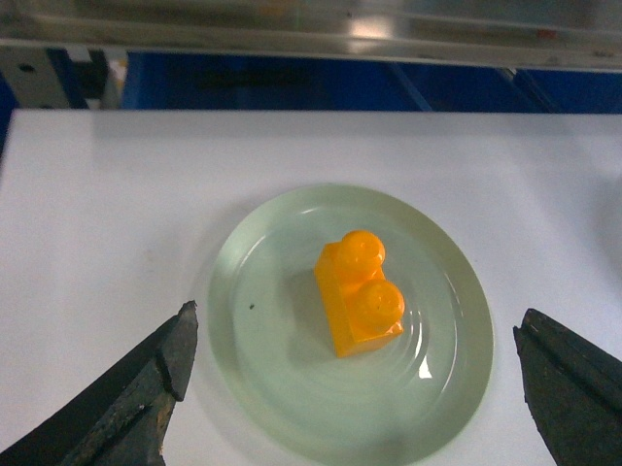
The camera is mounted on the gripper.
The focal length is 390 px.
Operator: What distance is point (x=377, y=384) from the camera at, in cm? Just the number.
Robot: 23.8
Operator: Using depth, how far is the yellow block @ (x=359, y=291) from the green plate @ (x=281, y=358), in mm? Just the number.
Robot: 63
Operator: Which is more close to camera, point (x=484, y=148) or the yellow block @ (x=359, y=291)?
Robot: yellow block @ (x=359, y=291)
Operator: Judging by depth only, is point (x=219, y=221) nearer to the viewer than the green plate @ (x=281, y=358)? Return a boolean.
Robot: False
